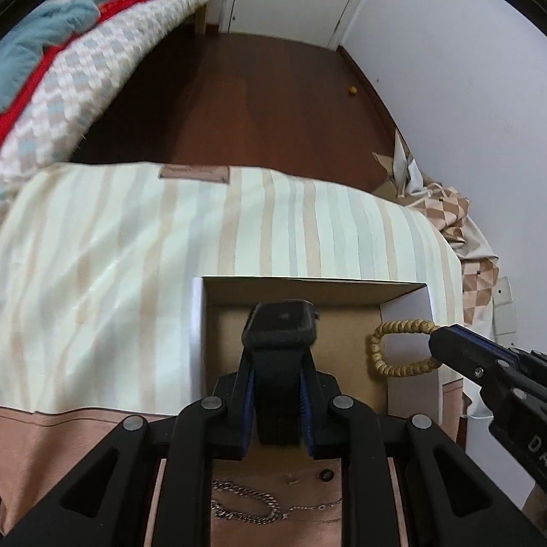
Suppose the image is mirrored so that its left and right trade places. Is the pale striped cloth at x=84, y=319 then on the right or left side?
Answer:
right
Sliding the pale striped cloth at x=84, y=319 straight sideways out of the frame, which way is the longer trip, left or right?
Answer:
right
